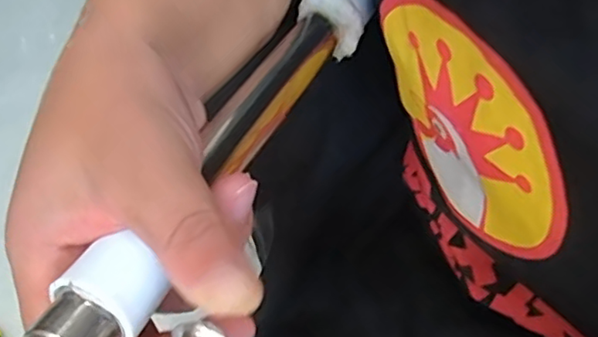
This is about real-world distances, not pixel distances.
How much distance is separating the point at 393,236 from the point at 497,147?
158 millimetres

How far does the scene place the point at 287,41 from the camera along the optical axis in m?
0.27

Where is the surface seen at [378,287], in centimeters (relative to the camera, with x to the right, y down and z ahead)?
(4.8, 7.3, 37.8)

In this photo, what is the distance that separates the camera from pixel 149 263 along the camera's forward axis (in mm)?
159

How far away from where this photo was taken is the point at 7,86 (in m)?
0.89

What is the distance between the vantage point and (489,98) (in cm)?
22.5

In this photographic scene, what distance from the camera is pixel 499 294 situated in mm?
326

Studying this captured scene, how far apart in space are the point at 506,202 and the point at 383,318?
0.466 ft

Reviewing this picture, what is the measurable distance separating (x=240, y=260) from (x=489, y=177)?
0.458 ft

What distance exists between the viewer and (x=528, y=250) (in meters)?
0.26

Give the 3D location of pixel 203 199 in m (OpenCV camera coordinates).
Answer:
(-0.025, 0.008, 0.154)

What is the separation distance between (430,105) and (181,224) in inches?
6.07

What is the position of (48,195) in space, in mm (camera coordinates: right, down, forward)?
(-69, 7, 159)

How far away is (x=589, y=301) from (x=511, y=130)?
0.10 m

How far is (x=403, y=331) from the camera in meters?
0.36

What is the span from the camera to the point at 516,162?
0.760ft

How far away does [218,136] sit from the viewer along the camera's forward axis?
0.21m
